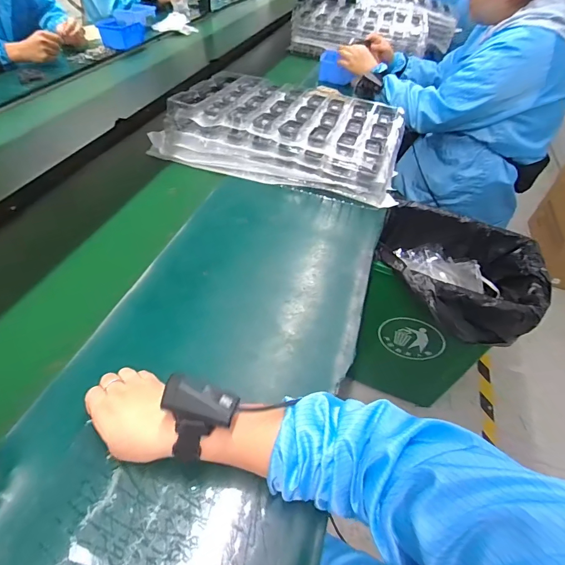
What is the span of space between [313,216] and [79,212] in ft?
1.587

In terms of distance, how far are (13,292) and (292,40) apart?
4.336 feet

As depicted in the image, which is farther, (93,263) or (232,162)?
(232,162)

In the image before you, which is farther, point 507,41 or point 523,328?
point 507,41

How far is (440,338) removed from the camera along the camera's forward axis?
36.77 inches

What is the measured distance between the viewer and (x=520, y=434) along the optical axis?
1.118 metres

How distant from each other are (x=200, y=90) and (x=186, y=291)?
57.8cm

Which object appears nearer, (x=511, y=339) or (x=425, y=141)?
(x=511, y=339)

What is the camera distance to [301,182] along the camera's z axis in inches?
31.45

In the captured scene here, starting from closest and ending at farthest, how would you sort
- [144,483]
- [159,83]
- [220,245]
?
1. [144,483]
2. [220,245]
3. [159,83]

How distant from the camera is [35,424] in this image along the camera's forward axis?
1.333ft

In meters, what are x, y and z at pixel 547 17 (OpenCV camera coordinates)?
(0.612, -0.612, 0.851)

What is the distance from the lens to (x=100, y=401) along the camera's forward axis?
392mm

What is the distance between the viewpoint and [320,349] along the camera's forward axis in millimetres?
533

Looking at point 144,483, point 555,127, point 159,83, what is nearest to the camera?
point 144,483

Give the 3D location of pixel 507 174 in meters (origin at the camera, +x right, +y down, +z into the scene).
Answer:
(0.698, -0.334, 1.146)

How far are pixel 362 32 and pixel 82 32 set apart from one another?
98.3cm

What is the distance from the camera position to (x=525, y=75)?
0.947 m

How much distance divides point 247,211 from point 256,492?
49.3 cm

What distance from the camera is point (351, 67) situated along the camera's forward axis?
3.778 ft

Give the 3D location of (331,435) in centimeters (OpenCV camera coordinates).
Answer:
(4.7, 14.5, 35.2)

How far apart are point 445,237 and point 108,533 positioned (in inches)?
40.04

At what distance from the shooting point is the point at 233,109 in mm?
835
